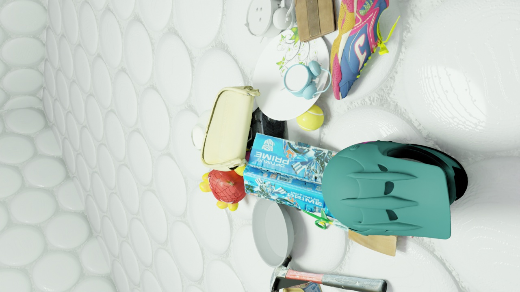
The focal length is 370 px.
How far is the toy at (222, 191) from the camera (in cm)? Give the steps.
Opposite edges: (199, 187), (244, 187)
Actual size parallel to the image plane ≈ 14.0 cm
Size in the image = 244 - 199 = 45 px
Depth = focal length * actual size / size in the image = 370 * 14.0 / 45 = 115.1 cm
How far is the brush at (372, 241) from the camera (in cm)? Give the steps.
Opposite edges: (348, 237), (396, 243)
Actual size parallel to the image plane ≈ 10.9 cm
Size in the image = sqrt((396 - 348)^2 + (243 - 237)^2) = 48 px
Depth = focal length * actual size / size in the image = 370 * 10.9 / 48 = 84.0 cm
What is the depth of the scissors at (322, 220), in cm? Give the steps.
Opposite edges: (301, 210), (348, 229)
Actual size parallel to the image plane ≈ 12.4 cm
Size in the image = sqrt((348 - 301)^2 + (229 - 210)^2) = 51 px
Depth = focal length * actual size / size in the image = 370 * 12.4 / 51 = 90.0 cm
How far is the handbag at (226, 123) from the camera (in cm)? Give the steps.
Opposite edges: (237, 86), (220, 171)
Actual size parallel to the image plane ≈ 22.6 cm
Size in the image = sqrt((237 - 220)^2 + (171 - 86)^2) = 87 px
Depth = focal length * actual size / size in the image = 370 * 22.6 / 87 = 96.1 cm
